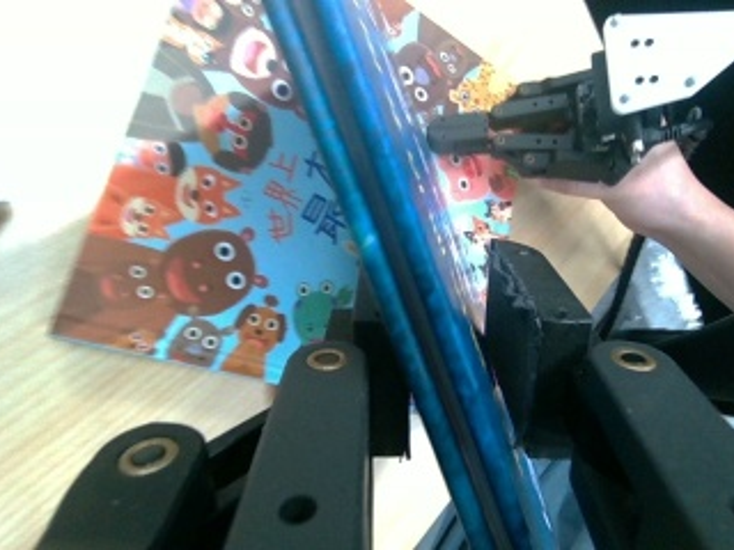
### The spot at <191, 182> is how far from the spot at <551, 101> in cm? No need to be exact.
Straight line: 22 cm.

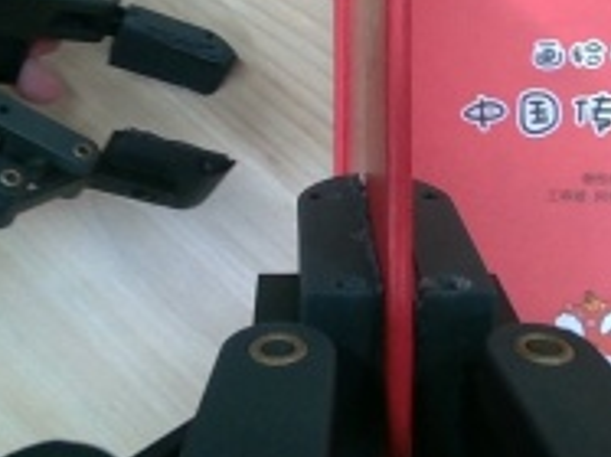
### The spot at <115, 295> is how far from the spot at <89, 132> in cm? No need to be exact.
Straight line: 7 cm.

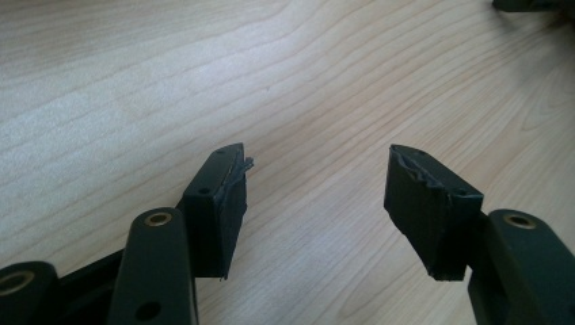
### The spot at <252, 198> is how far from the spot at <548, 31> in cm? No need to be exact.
Straight line: 28 cm.

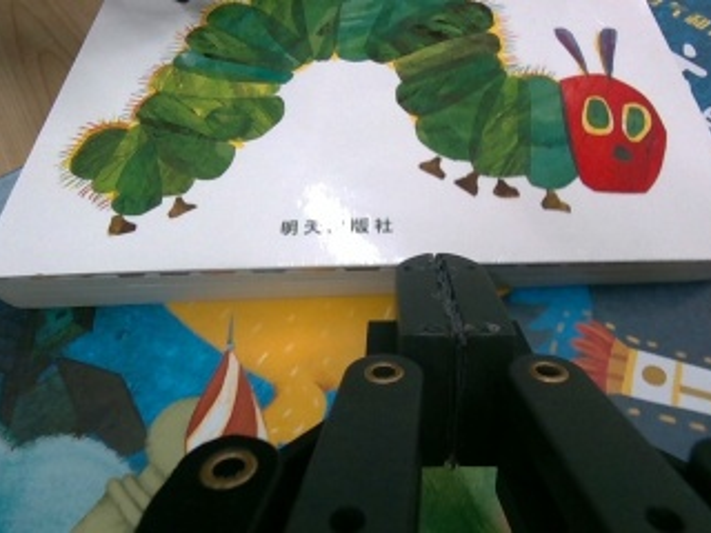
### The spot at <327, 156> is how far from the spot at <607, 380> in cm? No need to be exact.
Straight line: 8 cm.

